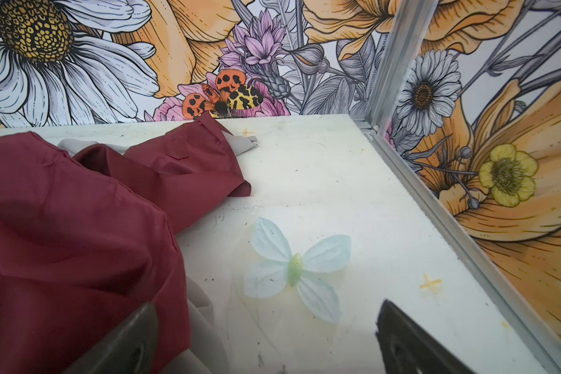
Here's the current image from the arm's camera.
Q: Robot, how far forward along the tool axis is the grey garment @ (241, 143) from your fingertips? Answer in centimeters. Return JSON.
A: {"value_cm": 26.2}
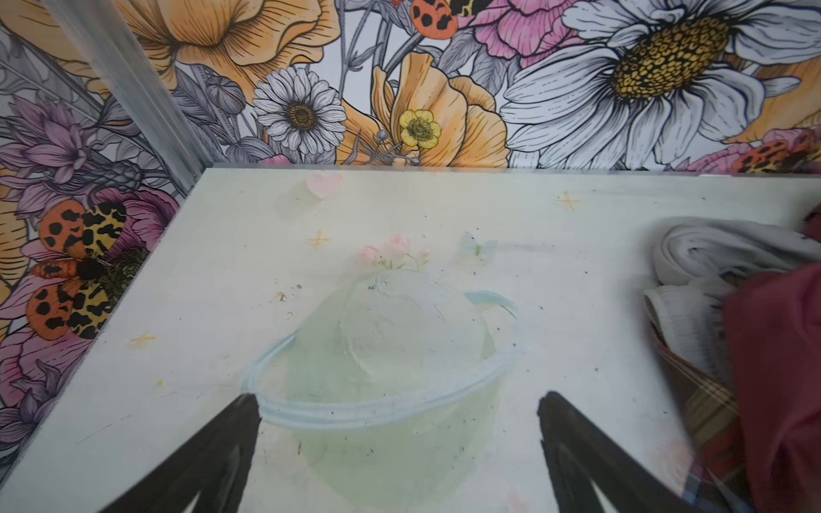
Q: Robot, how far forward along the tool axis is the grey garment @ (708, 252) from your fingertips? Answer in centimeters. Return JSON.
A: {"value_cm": 20.0}
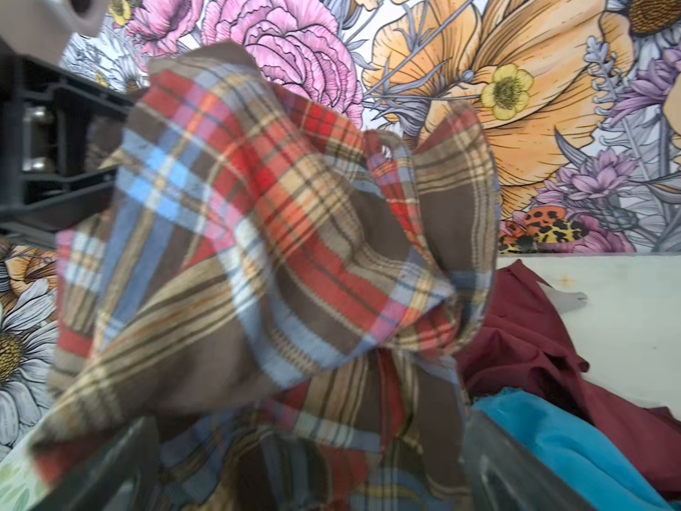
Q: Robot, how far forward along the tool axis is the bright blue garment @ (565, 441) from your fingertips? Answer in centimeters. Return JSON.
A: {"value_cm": 8.2}
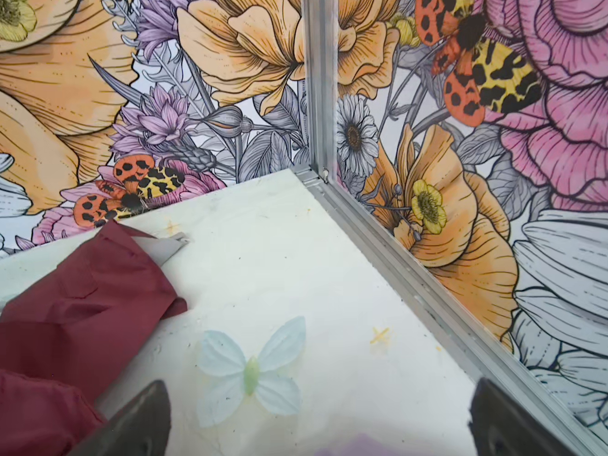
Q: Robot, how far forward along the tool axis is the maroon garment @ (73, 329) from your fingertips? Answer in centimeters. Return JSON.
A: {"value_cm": 15.6}
